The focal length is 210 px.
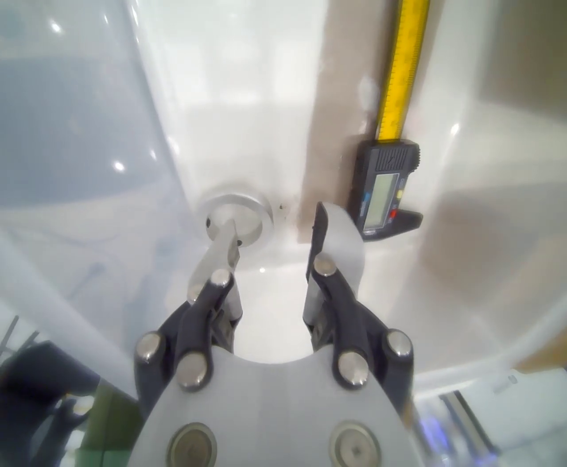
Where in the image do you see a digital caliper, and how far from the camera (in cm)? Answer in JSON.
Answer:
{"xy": [383, 188], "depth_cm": 12.9}

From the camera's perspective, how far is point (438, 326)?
0.138 m

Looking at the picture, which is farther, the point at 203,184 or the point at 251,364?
the point at 203,184

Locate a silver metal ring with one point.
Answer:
(255, 208)

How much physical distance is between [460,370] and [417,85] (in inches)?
6.48

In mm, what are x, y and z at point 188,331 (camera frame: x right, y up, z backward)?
(-28, -34, -67)

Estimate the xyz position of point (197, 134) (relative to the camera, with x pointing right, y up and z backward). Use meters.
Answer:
(-0.044, 0.051, -0.117)

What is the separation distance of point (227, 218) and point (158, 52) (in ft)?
0.308

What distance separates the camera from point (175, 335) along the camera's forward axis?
7.2 cm

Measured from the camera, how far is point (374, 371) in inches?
2.52

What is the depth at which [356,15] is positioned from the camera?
3.59 inches

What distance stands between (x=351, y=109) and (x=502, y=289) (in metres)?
0.135

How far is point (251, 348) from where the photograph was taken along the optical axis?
14.5 centimetres

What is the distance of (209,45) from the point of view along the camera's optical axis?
3.73 inches

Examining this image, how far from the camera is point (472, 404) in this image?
230.4cm

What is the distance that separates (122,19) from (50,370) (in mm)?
1036

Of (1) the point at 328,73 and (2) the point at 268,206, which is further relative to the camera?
(2) the point at 268,206

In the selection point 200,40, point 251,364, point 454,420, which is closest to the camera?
point 251,364

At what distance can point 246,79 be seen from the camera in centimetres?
10.4
